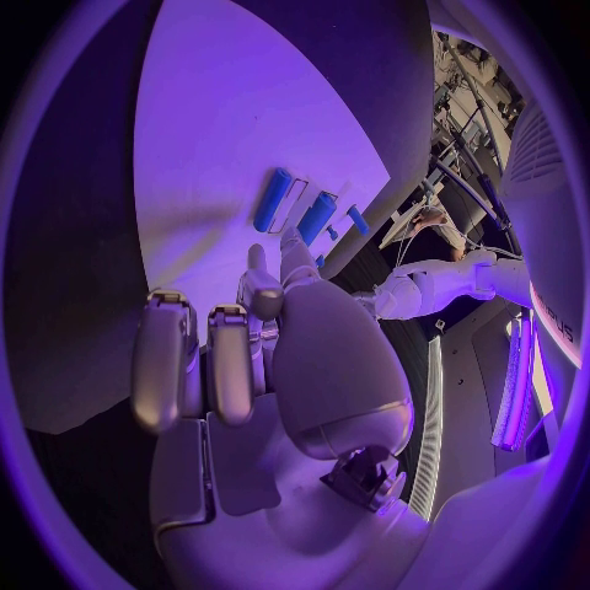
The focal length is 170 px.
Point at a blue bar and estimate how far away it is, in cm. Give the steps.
Location: (279, 183)
Endpoints: (257, 230), (286, 170)
Apparent span = sqrt((286 - 257)^2 + (230 - 170)^2) = 67 px
Actual span: about 5.1 cm
Depth = focal length * actual span / apparent span = 170 * 5.1 / 67 = 12.9 cm
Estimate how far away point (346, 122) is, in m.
0.12
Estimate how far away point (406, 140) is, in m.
0.20
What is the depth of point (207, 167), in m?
0.09
